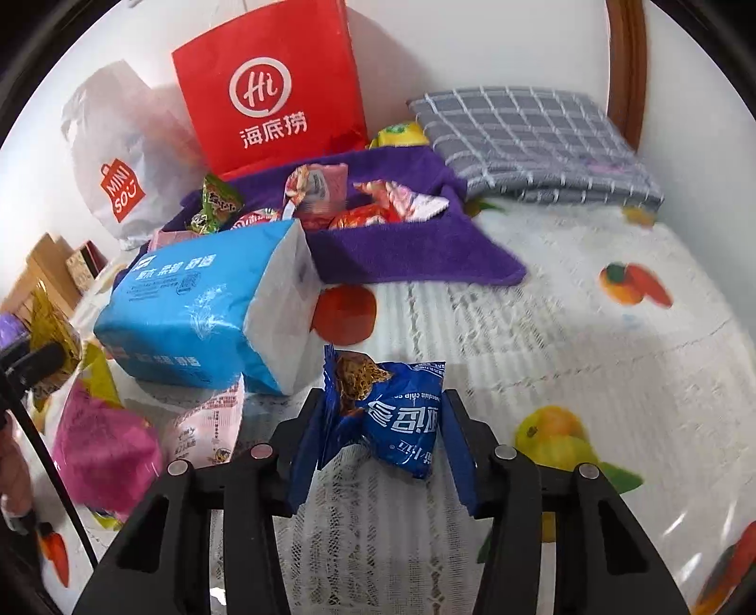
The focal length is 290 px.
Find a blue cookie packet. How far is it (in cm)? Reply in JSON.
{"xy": [387, 406], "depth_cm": 10.6}
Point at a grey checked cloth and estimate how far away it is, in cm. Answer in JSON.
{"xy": [526, 144], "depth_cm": 28.2}
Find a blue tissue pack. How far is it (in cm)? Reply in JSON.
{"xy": [206, 310], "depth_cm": 11.2}
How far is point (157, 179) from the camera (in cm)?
28.7
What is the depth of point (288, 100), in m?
0.26
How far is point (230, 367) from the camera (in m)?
0.13
